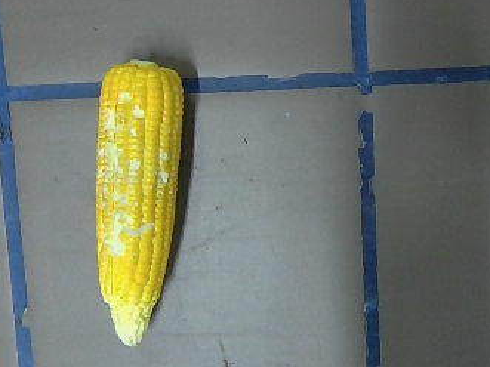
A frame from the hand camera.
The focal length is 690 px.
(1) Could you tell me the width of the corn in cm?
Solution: 4.6
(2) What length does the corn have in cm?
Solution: 18.3
